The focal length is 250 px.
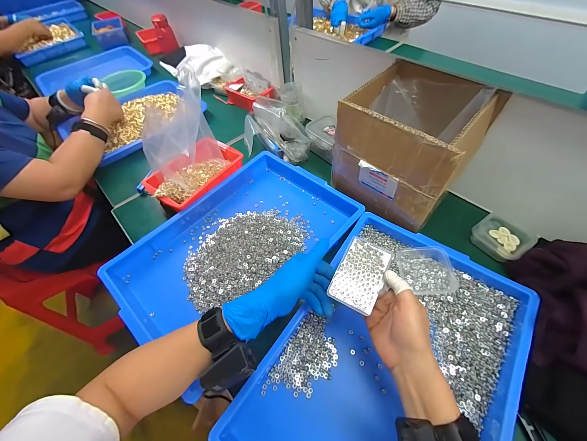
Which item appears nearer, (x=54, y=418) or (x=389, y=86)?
(x=54, y=418)

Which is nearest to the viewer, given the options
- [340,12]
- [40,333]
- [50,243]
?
[50,243]

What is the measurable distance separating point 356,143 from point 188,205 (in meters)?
0.354

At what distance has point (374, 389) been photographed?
353mm

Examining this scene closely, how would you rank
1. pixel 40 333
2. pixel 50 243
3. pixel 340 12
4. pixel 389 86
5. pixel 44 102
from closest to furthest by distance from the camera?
pixel 389 86, pixel 50 243, pixel 44 102, pixel 340 12, pixel 40 333

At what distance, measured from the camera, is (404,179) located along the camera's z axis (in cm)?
40.1

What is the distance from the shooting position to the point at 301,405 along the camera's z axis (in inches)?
13.72

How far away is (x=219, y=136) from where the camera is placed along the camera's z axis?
2.374 ft

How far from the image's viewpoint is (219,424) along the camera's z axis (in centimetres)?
31.1

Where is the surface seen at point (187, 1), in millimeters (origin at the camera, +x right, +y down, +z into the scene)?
(-376, -775, 878)

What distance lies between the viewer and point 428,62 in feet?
3.715

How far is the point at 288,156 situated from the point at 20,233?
0.718m

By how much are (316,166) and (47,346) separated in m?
1.602

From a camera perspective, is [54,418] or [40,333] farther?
[40,333]

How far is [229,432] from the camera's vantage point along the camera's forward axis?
0.332m

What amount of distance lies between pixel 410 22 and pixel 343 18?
287mm

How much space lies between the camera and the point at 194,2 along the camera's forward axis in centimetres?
86.9

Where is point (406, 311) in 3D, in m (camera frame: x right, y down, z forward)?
(0.129, 0.105, 0.284)

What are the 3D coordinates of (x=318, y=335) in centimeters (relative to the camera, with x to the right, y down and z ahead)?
(4.0, 18.3, 39.6)

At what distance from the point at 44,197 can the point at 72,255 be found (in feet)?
0.924

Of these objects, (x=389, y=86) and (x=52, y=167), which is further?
(x=52, y=167)

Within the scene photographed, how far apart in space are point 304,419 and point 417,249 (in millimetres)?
328

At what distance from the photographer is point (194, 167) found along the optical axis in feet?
1.975
